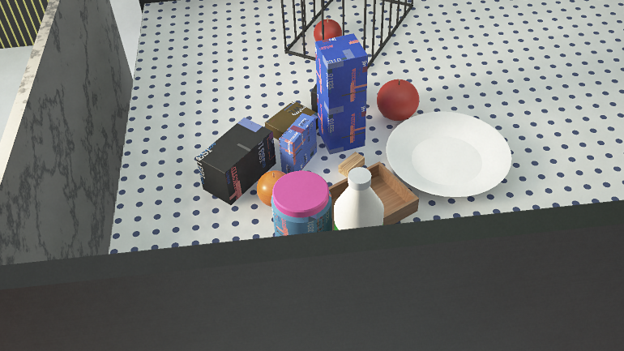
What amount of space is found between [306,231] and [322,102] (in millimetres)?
300

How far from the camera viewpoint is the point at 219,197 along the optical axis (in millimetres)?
1101

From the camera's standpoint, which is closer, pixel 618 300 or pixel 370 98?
pixel 618 300

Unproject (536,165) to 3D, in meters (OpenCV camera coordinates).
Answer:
(0.391, -0.017, 1.132)

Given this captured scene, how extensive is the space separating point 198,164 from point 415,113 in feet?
1.429

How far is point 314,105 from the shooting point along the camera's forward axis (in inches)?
48.04

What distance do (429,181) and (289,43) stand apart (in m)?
0.504

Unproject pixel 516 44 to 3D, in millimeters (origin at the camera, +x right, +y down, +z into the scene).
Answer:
(438, -281, 1384)

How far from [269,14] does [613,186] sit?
833mm

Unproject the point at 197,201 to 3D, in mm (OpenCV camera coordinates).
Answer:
(-198, 45, 1102)

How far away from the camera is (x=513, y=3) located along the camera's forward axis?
58.84 inches

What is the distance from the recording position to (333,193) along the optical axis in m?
1.081

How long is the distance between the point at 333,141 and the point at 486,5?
0.604 metres

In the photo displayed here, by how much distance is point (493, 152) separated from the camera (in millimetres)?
1140

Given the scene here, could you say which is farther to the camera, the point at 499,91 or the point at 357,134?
the point at 499,91

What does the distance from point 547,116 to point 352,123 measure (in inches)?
15.04

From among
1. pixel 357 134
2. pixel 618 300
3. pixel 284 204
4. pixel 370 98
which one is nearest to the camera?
pixel 618 300

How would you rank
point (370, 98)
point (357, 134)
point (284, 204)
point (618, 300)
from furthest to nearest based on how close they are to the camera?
point (370, 98) > point (357, 134) > point (284, 204) > point (618, 300)

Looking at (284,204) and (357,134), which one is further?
(357,134)

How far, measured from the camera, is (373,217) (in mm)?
858

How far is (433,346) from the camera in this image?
52.3 cm

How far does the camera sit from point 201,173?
1.086 meters

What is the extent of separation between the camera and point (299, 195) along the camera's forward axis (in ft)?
2.943
